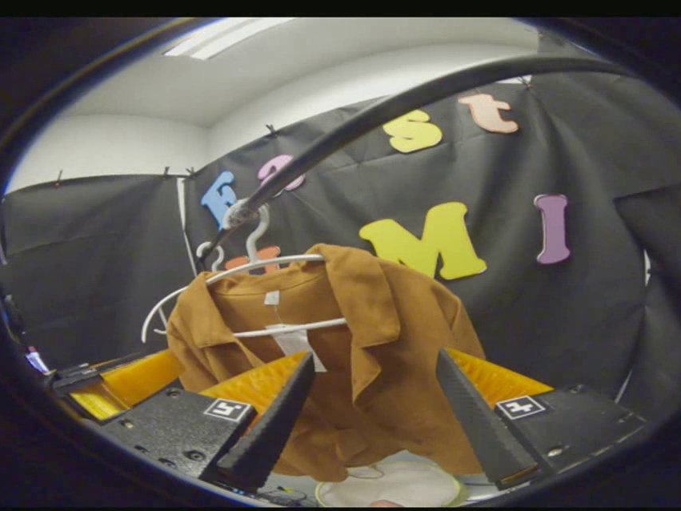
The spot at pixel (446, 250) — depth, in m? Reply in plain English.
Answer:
From the viewpoint of this photo, the spot at pixel (446, 250) is 0.855 m away.
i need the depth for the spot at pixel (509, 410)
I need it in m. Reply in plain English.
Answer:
Seen from the camera, the spot at pixel (509, 410) lies at a depth of 0.062 m.
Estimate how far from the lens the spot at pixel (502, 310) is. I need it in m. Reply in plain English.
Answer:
From the lens, the spot at pixel (502, 310) is about 0.758 m away.
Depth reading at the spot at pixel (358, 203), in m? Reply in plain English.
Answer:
Relative to the camera, the spot at pixel (358, 203) sits at a depth of 1.024 m.
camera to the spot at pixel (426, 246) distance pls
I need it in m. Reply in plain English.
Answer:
The camera sees the spot at pixel (426, 246) at a depth of 0.891 m.
